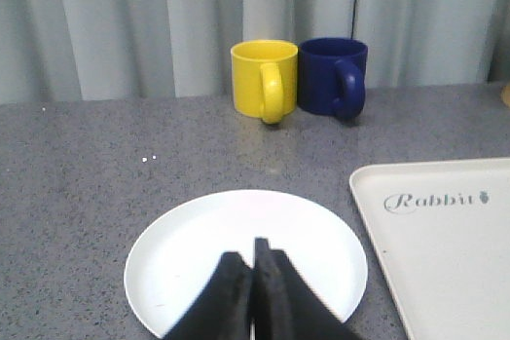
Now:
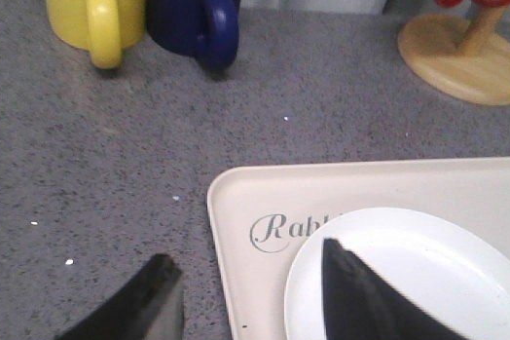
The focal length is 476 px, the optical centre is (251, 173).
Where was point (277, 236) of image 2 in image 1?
[406, 205]
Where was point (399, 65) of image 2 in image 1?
[504, 110]
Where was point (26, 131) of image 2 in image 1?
[225, 157]
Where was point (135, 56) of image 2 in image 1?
[291, 118]
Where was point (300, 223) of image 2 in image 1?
[424, 198]
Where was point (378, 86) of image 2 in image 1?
[485, 123]
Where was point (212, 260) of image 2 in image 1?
[357, 218]
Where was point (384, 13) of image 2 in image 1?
[489, 81]
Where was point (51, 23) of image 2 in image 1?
[234, 105]
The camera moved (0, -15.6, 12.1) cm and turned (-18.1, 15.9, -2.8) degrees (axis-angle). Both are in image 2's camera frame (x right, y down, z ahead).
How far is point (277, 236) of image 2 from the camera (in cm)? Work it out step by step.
Same point in image 1: (406, 205)
Lens distortion: small
With the camera's turn undone = (406, 205) rotated by (18.1, -15.9, 2.8) degrees = (272, 58)
Shift in y = 58 - 236 = -178 px
Pixels from centre = 58 - 173 = -115 px
Depth = (focal length * move down - pixels from centre * move ahead) / shift = (476 * (-15.6) - (-115) * 12.1) / (-178) = (-7425.6 - (-1391.5)) / (-178) = -6034.1 / (-178) = 33.9 cm
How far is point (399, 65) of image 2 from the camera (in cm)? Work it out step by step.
Same point in image 1: (504, 110)
Lens distortion: small
With the camera's turn undone = (504, 110) rotated by (18.1, -15.9, 2.8) degrees = (373, -31)
Shift in y = -31 - 65 = -96 px
Pixels from centre = -31 - 173 = -204 px
Depth = (focal length * move down - pixels from centre * move ahead) / shift = (476 * (-15.6) - (-204) * 12.1) / (-96) = (-7425.6 - (-2468.4)) / (-96) = -4957.2 / (-96) = 51.6 cm
